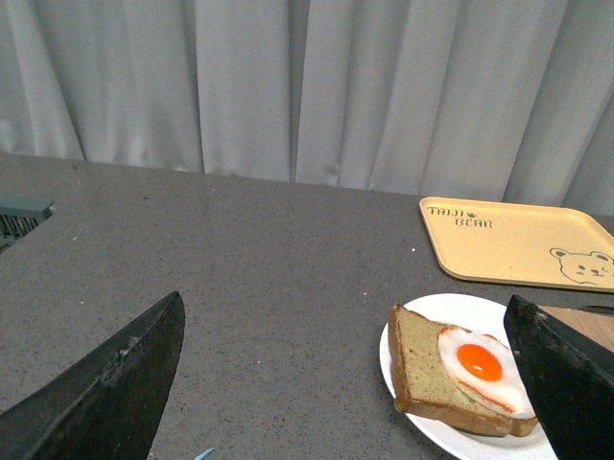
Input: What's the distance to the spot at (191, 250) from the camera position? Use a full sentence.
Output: Along the camera's viewing axis, the spot at (191, 250) is 551 millimeters out.
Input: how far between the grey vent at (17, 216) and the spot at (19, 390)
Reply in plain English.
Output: Straight-line distance, the grey vent at (17, 216) to the spot at (19, 390): 384 millimeters.
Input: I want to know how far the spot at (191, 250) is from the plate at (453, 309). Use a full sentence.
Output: The 3D distance between the spot at (191, 250) and the plate at (453, 309) comes to 360 millimeters.
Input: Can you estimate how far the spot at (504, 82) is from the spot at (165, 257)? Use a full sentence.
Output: The vector from the spot at (165, 257) to the spot at (504, 82) has a length of 585 millimeters.
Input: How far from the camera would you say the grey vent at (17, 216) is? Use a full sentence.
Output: In camera coordinates, the grey vent at (17, 216) has a depth of 621 millimeters.
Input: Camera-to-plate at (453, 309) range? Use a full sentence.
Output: Measured from the camera, the plate at (453, 309) is 460 millimeters away.
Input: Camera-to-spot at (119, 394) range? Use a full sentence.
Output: The spot at (119, 394) has a depth from the camera of 70 millimeters.
